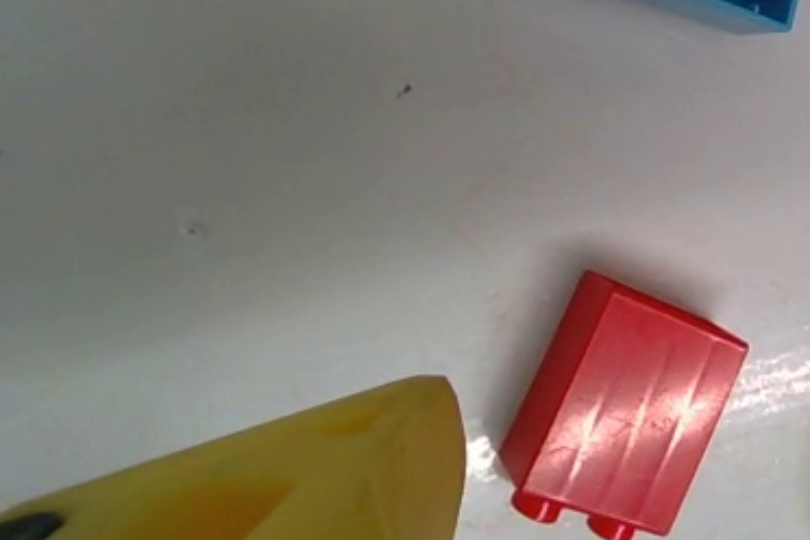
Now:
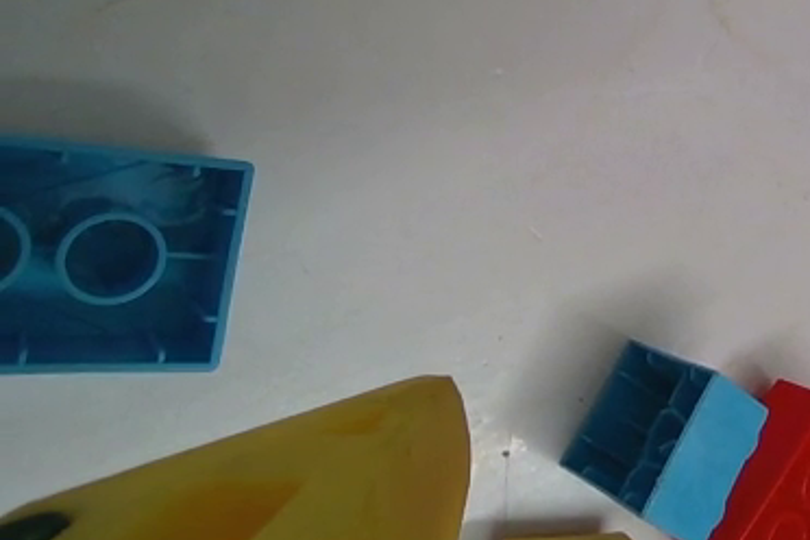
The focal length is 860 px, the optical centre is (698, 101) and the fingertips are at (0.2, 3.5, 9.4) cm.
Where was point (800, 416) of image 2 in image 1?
out of view
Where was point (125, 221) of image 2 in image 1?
out of view
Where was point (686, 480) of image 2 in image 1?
out of view
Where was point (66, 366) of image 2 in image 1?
out of view
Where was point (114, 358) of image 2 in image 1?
[726, 1]
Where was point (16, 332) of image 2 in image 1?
out of view
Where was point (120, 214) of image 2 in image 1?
out of view
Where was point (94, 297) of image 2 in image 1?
out of view
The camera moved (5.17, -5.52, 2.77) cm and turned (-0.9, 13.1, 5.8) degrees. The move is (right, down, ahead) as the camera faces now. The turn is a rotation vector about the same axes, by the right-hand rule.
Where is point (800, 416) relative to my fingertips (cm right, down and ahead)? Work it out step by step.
In image 1: out of view, so can't triangulate
Estimated depth ≈ 21.1 cm
Right of the camera = (x - centre x) × depth / focal length = (800 - 698) × 21.1 / 860 = 2.5 cm
Down from the camera = (y - centre y) × depth / focal length = (416 - 101) × 21.1 / 860 = 7.7 cm
Offset = (right, down, depth) - fingertips = (2.5, 7.7, 21.1) - (0.2, 3.5, 9.4) = (2.3, 4.2, 11.7) cm
Between the fingers? no
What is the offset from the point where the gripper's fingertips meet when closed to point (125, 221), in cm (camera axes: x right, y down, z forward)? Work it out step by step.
In image 1: out of view, so can't triangulate
Estimated depth ≈ 12.4 cm
Right of the camera ≈ -8.4 cm
Down from the camera ≈ 1.8 cm
Offset = (right, down, depth) - fingertips = (-8.4, 1.8, 12.4) - (0.2, 3.5, 9.4) = (-8.6, -1.7, 3.0) cm
Between the fingers? no
